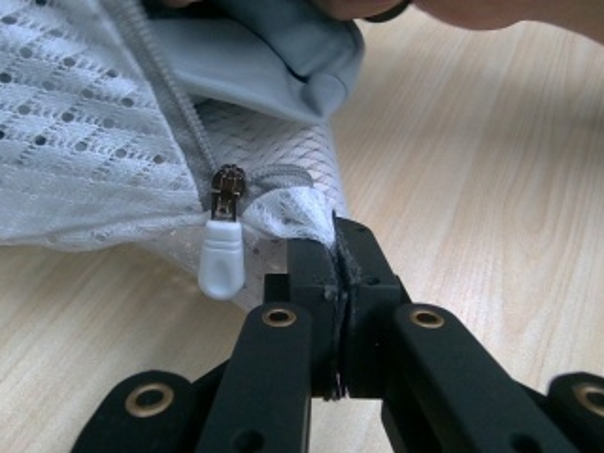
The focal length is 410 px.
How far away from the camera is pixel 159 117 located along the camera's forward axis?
0.09 metres

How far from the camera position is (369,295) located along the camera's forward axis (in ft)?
0.25

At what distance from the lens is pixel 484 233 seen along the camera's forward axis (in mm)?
178

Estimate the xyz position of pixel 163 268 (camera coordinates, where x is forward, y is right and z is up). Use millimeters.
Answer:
(141, -48, -15)

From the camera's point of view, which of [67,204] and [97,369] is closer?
[67,204]

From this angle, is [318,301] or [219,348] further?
[219,348]

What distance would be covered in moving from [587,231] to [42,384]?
0.22 m

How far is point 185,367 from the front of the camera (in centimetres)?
12.7

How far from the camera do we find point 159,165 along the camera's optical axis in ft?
0.28

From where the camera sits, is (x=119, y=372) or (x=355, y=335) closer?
(x=355, y=335)

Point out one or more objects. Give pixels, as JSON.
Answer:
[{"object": "mesh bag", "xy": [33, 121]}]

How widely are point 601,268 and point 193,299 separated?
0.567 feet

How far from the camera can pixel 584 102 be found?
242mm

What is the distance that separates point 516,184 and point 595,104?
0.321 feet

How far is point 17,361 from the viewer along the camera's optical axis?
0.388ft

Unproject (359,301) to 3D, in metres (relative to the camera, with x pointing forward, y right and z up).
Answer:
(0.077, 0.011, -0.014)

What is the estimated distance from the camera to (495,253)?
0.569ft

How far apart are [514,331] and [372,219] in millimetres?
68
